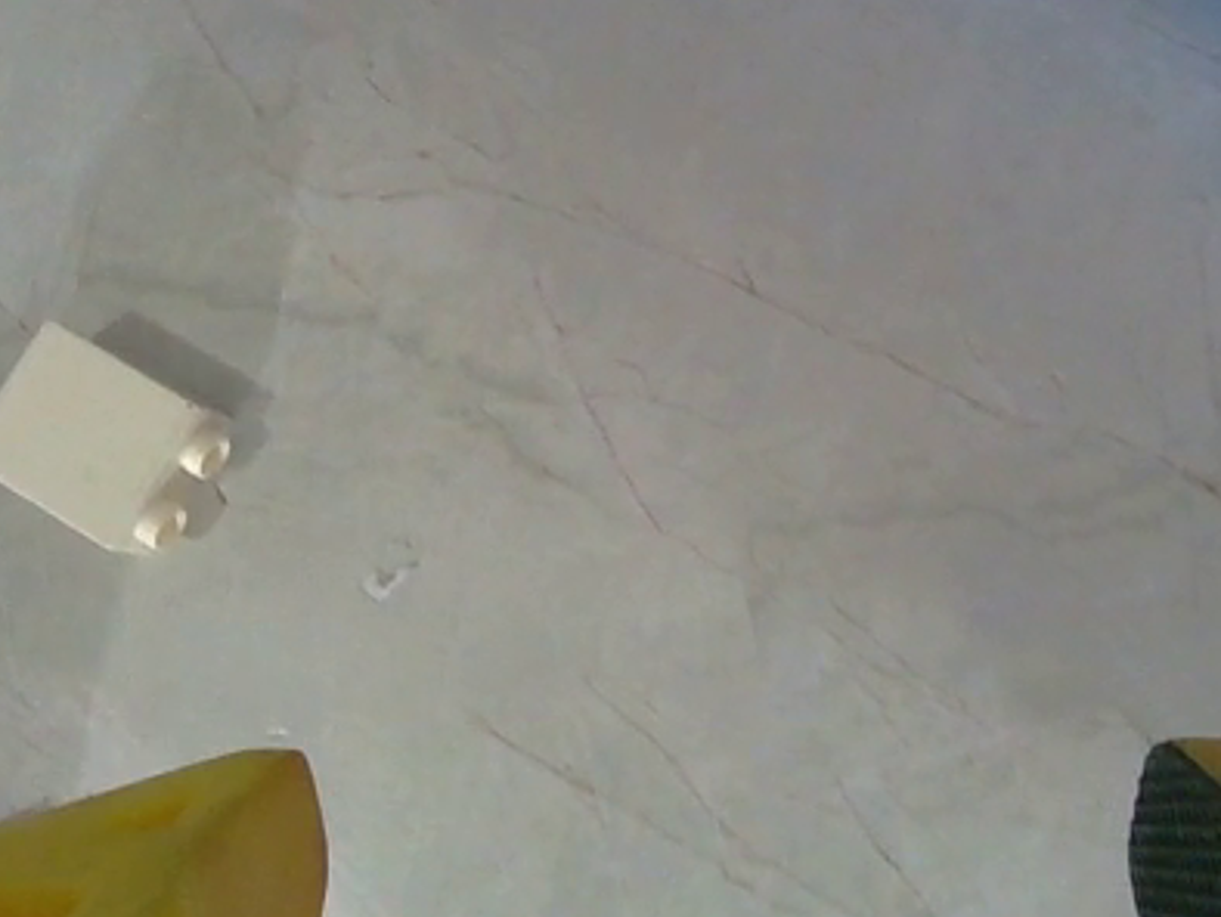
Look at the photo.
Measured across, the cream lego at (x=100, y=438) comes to 3.2 cm.
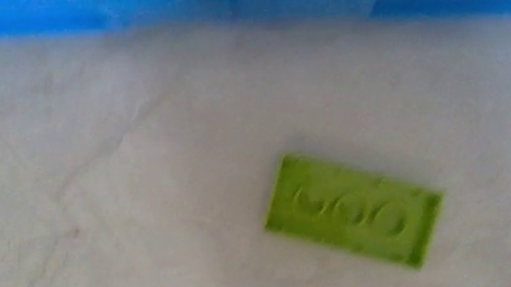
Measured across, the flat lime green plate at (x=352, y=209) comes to 3.2 cm.
